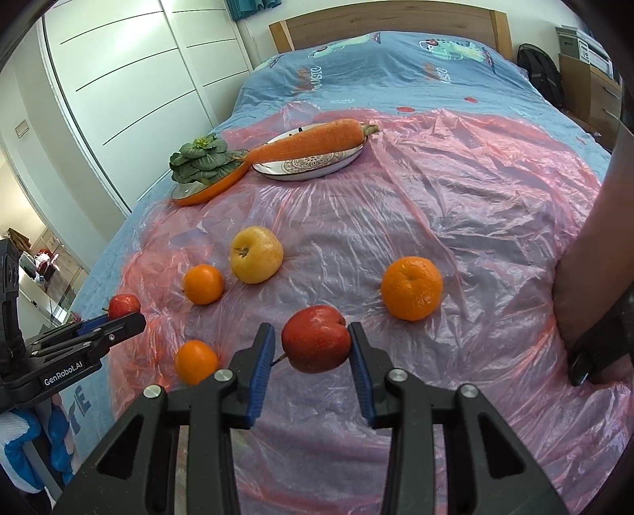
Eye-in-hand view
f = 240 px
> I want to know how far the large orange seen at (x=411, y=288) is from the camera. If something is missing from the image, reply n/a.
14.8 centimeters
